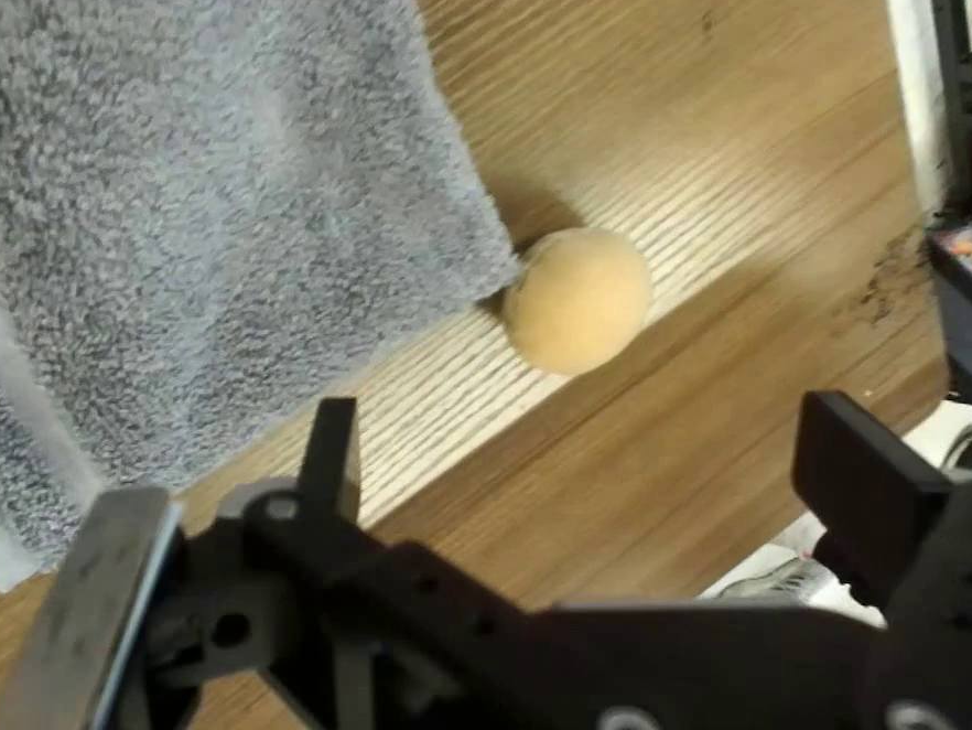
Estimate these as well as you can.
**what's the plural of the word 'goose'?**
the plural of 'goose' is 'geese'.

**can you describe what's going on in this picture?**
a black gripper is reaching over a wooden surface with a round ball on it. a fuzzy cloth covers the upper left, and its corner touches the ball. some darker items are partly visible along the right edge.

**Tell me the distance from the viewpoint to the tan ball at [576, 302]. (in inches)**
10.0 inches

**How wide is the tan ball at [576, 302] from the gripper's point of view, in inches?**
2.0 inches

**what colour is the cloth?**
grey

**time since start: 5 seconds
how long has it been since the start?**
it's been 5 seconds since the start.

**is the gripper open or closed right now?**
the gripper is open, with its fingers spread wide apart.

